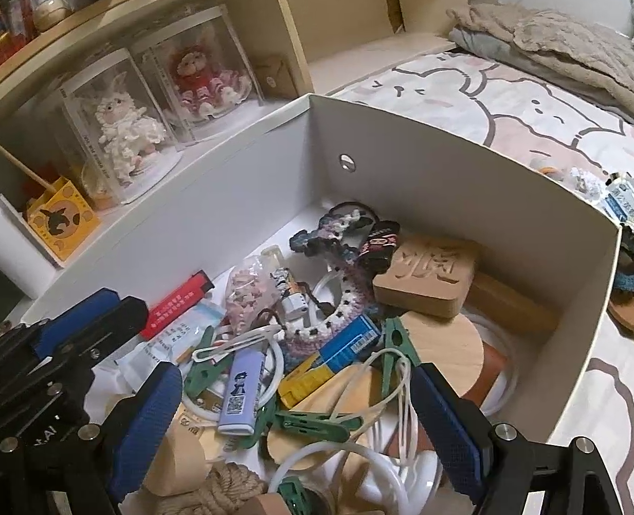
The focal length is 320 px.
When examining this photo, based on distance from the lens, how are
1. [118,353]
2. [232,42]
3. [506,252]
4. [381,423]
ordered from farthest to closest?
1. [232,42]
2. [118,353]
3. [506,252]
4. [381,423]

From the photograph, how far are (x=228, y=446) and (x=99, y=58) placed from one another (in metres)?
0.518

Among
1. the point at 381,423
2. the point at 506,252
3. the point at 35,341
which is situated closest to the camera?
the point at 35,341

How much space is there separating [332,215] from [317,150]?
66mm

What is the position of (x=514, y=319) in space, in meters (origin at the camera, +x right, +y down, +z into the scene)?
(0.144, 0.042, 0.196)

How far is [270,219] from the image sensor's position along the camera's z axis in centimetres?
30.2

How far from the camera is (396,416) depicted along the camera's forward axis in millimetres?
170

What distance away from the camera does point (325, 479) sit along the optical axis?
16.8 cm

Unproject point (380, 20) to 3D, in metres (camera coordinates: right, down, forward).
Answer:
(0.216, -0.767, 0.803)

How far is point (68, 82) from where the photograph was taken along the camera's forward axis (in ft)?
0.889

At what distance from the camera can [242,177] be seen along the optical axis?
0.255m

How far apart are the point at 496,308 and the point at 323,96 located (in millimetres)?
217

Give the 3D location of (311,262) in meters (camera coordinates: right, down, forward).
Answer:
(-0.004, 0.005, 0.277)

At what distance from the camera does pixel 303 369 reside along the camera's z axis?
0.200 m

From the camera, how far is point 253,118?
1.624 ft

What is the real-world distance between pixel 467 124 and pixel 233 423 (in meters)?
0.497

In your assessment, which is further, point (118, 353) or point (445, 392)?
point (118, 353)

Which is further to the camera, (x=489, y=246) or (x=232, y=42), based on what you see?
(x=232, y=42)

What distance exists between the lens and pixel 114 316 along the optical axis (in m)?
0.125

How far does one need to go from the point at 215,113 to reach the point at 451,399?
531 millimetres

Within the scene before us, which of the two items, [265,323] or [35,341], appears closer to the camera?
[35,341]

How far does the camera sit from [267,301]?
0.795ft

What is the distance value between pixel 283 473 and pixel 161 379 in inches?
4.14
